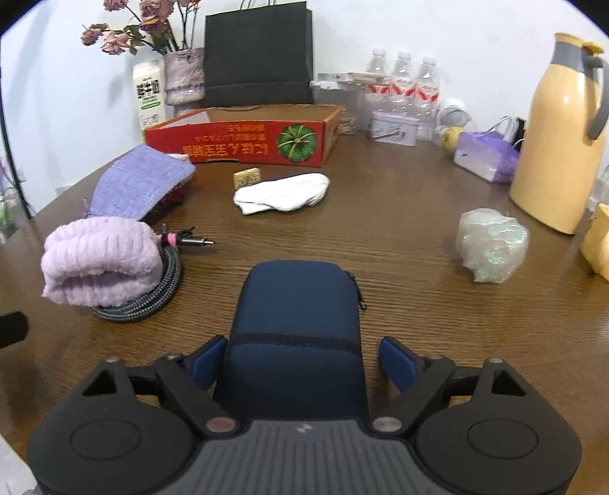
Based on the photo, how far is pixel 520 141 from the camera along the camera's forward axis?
49.5 cm

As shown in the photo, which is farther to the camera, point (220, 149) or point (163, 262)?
point (220, 149)

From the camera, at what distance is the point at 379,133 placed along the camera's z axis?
536 millimetres

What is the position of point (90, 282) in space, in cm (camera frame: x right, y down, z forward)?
(-15.1, 0.6, 15.7)

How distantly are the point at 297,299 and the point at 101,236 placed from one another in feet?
0.449

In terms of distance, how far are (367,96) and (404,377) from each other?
635mm

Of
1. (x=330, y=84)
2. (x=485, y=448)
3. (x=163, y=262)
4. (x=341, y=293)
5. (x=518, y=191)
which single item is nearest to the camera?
(x=485, y=448)

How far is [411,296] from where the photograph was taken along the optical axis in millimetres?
196

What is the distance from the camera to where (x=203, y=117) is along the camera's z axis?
558mm

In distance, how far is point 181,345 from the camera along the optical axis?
16.2cm

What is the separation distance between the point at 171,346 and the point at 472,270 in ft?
0.789

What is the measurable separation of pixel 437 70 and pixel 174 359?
77.0 centimetres

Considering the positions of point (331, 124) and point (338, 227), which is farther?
point (331, 124)

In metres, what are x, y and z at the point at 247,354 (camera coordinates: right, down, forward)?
(-0.026, 0.035, 0.121)

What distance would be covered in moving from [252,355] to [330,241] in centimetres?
14.9

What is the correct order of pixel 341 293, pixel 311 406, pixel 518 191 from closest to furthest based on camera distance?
1. pixel 311 406
2. pixel 341 293
3. pixel 518 191

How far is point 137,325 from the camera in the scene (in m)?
0.171

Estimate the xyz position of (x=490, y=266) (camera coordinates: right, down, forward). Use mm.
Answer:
(142, -7, 184)

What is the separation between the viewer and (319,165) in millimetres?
392

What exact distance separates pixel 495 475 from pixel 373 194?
325 millimetres

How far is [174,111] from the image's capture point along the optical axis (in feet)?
1.931

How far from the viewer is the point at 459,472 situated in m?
0.037

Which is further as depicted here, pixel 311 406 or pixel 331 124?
pixel 331 124
